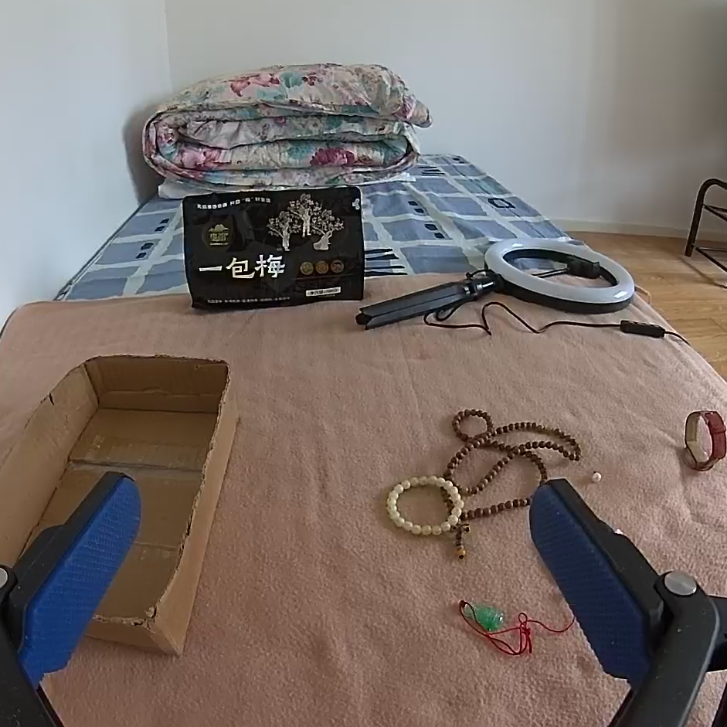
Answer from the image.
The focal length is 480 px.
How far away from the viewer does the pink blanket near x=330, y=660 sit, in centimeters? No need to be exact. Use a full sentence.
The camera sees the pink blanket near x=330, y=660 at a depth of 25 cm.
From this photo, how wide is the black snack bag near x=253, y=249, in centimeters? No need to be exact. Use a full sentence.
Side to side, the width of the black snack bag near x=253, y=249 is about 15 cm.
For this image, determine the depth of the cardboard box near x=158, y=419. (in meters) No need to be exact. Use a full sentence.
The camera is separated from the cardboard box near x=158, y=419 by 0.44 m.
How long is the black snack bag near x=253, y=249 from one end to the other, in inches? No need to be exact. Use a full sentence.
The longest visible dimension of the black snack bag near x=253, y=249 is 9 in.
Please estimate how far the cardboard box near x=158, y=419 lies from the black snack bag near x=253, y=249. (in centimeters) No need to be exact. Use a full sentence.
The black snack bag near x=253, y=249 lies at a distance from the cardboard box near x=158, y=419 of about 26 cm.
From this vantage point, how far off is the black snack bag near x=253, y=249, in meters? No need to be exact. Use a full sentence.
The range from the camera to the black snack bag near x=253, y=249 is 0.60 m.
